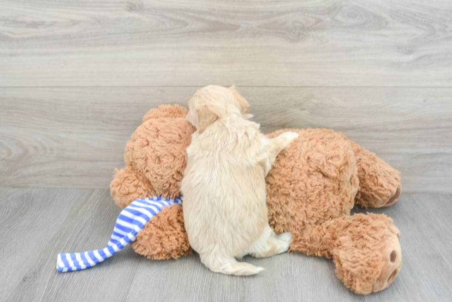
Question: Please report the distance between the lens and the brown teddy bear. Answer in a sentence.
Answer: The distance between the lens and the brown teddy bear is 59 centimetres.

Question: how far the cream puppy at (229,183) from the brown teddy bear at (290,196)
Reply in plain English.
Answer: Straight-line distance, the cream puppy at (229,183) to the brown teddy bear at (290,196): 10 centimetres.

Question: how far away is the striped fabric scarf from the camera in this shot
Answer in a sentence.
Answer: The striped fabric scarf lies at roughly 60 centimetres from the camera.

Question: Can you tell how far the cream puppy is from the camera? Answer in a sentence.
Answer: The cream puppy is at a depth of 55 centimetres.

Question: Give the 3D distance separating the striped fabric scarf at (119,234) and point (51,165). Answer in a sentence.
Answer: The distance separating the striped fabric scarf at (119,234) and point (51,165) is roughly 28 centimetres.

